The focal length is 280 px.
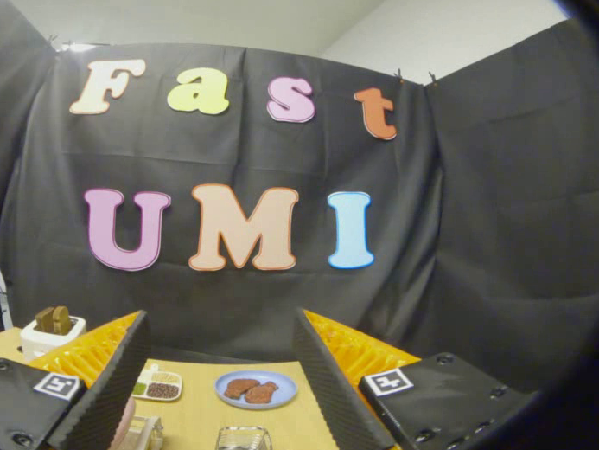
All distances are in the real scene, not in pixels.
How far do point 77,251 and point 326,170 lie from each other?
3.037ft

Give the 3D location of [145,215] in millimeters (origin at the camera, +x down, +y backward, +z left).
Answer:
(-31, -796, 480)

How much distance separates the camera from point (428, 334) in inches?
40.01

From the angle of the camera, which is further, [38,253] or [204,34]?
[204,34]

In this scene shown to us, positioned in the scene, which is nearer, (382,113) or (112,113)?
(112,113)

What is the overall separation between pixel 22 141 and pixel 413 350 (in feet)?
6.15

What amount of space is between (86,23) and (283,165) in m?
2.51

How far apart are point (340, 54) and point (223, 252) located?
2.42m

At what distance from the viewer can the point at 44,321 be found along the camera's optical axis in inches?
15.56

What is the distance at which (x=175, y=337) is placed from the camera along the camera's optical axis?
0.79 meters

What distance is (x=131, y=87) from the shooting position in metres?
0.81

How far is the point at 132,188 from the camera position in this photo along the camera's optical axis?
79.0cm

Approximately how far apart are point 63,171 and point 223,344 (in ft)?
2.90

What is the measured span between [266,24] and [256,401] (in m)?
2.88

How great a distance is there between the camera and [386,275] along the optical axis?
100.3 cm

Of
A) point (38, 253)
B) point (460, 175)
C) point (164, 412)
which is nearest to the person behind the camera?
point (164, 412)

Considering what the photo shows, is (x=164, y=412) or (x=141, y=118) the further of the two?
(x=141, y=118)

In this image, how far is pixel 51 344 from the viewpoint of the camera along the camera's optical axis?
0.35 metres

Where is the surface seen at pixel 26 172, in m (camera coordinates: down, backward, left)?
(-0.202, -0.640, 0.957)

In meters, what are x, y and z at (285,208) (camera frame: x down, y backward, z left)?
(-0.064, -0.938, 0.045)

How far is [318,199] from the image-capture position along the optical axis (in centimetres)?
98.3

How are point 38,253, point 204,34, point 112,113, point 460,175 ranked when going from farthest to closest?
point 204,34, point 460,175, point 112,113, point 38,253

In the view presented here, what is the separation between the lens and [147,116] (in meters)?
0.82
